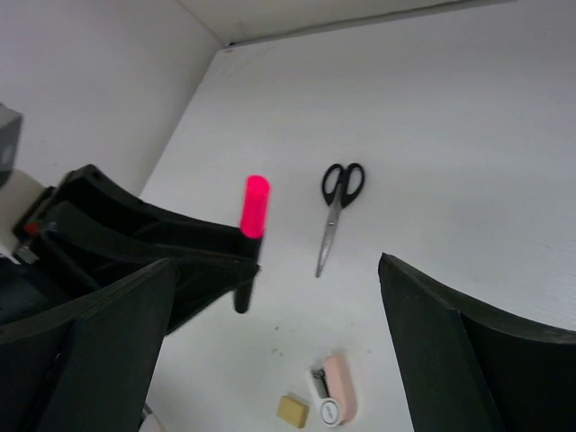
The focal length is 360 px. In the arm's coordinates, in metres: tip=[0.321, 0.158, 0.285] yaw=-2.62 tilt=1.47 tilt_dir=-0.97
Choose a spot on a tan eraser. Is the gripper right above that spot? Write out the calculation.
Tan eraser: at (292, 411)
Where the gripper would land: (448, 360)
Gap right in the picture ≈ -0.170 m
Gap up in the picture ≈ -0.035 m
Picture right, in the arm's axes = (cos(yaw), sin(yaw)) = (cos(-2.62), sin(-2.62)) = (-0.867, -0.498)
Picture up, in the arm's axes = (-sin(yaw), cos(yaw)) = (0.498, -0.867)
Move = gap right × picture right + gap up × picture up = -0.170 × (-0.867, -0.498) + (-0.035) × (0.498, -0.867) = (0.130, 0.115) m
New position = tip + move = (0.321, 0.158) + (0.130, 0.115) = (0.451, 0.273) m
Distance to move = √(0.130² + 0.115²) = 0.174 m
Lined up (within 0.02 m)? 0.174 ≥ 0.02, so no
